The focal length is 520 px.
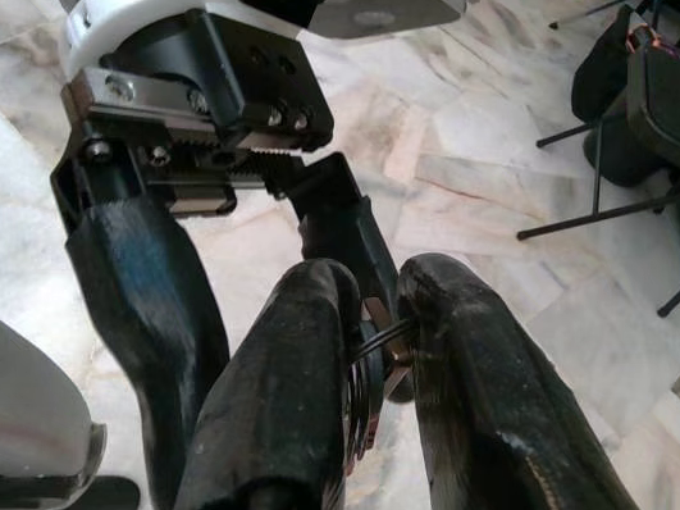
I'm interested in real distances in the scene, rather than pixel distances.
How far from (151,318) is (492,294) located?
6.8cm

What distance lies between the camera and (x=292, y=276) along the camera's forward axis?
0.090 meters

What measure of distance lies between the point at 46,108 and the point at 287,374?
1203 mm

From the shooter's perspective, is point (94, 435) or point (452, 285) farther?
point (94, 435)

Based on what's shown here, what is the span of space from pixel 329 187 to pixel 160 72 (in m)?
0.057

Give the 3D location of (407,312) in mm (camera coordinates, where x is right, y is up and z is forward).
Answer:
(12, -10, 93)

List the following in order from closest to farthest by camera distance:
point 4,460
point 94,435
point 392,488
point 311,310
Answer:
point 311,310, point 4,460, point 94,435, point 392,488

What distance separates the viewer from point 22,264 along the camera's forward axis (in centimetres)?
90.2

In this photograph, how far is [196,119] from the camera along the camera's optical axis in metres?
0.129

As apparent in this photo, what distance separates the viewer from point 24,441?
33.8 cm

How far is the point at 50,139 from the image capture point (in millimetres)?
1033

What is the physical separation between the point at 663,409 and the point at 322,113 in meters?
1.252

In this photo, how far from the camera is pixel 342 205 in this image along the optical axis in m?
0.157

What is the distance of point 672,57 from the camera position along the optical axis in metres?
1.165

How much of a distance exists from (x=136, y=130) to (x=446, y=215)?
1.152 metres

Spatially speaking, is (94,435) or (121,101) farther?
(94,435)

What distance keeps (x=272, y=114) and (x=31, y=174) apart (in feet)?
3.372

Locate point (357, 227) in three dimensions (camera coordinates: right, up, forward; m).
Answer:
(0.005, 0.008, 0.152)

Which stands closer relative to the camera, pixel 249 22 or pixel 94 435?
pixel 249 22

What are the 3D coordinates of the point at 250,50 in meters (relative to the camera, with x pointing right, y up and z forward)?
(-0.023, 0.052, 0.132)

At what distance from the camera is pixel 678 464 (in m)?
1.032

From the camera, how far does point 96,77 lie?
111 mm

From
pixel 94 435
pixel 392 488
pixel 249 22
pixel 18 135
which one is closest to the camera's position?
pixel 249 22
